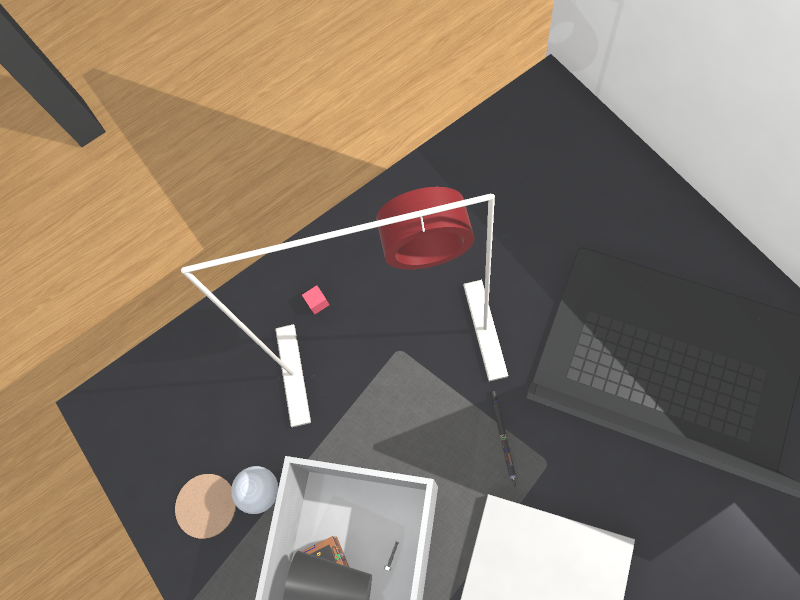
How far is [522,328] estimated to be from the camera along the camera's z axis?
3.552 feet

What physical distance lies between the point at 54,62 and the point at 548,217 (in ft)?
6.13

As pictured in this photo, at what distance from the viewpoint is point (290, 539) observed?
3.212ft

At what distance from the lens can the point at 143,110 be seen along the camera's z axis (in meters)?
2.16

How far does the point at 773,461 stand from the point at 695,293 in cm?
26.1

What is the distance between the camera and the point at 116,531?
1735 mm

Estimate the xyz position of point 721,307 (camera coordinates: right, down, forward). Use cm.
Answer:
(48.3, 1.1, 105.0)

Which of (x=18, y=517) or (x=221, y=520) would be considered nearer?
(x=221, y=520)

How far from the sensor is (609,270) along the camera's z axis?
1.09 meters

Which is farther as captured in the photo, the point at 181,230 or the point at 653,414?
the point at 181,230

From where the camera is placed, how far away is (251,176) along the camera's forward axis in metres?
2.04

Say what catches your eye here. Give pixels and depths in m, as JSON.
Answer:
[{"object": "ball", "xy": [254, 490], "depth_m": 0.975}, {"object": "pen", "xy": [503, 437], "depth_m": 1.020}]

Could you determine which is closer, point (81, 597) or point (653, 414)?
point (653, 414)

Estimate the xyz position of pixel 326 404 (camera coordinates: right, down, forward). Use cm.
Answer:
(-11.3, 16.1, 107.3)

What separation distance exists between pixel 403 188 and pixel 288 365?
0.36m

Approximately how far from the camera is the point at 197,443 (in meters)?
1.07

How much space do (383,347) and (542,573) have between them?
1.302ft

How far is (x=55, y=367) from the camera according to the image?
6.232 feet
